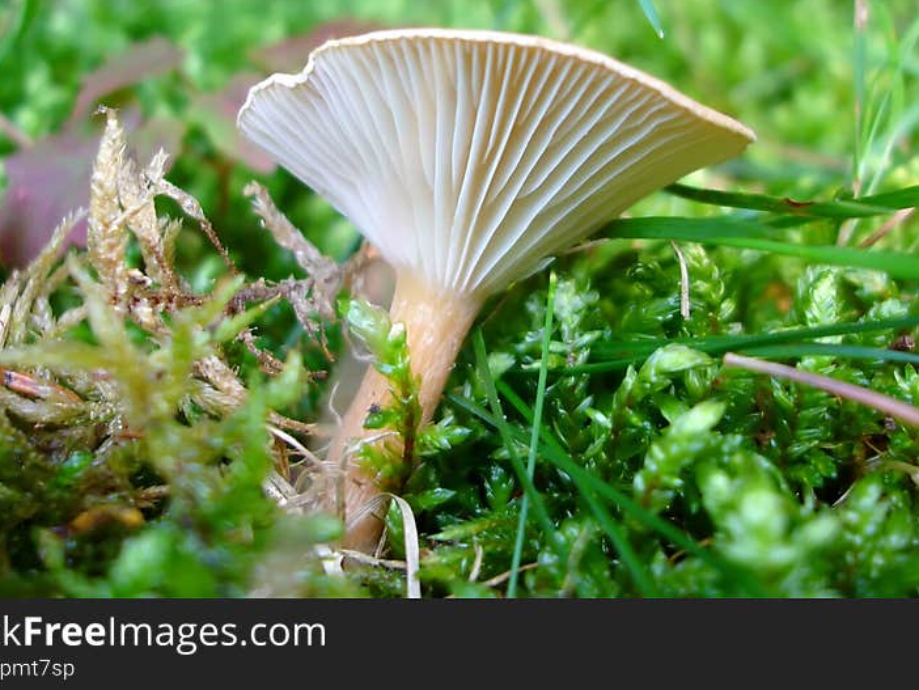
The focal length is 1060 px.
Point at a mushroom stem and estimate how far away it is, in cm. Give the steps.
Location: (373, 392)
Opposite edges: (344, 544), (441, 292)
Apparent size = √((441 - 344)² + (544 - 292)²) = 270 px
Real size ≈ 2.4 cm
Depth = focal length · real size / apparent size = 1060 · 2.4 / 270 = 9.4 cm
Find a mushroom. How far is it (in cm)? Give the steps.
Location: (470, 174)
Opposite edges: (329, 449), (623, 64)
Apparent size = √((623 - 329)² + (449 - 64)²) = 484 px
Real size ≈ 4.1 cm
Depth = focal length · real size / apparent size = 1060 · 4.1 / 484 = 9.0 cm
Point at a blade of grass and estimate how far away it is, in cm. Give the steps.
Location: (534, 436)
Opposite edges: (511, 596), (553, 274)
Apparent size = √((553 - 511)² + (596 - 274)²) = 325 px
Real size ≈ 2.6 cm
Depth = focal length · real size / apparent size = 1060 · 2.6 / 325 = 8.5 cm
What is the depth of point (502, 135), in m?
0.087
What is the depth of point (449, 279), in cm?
9.6
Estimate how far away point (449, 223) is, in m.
0.093
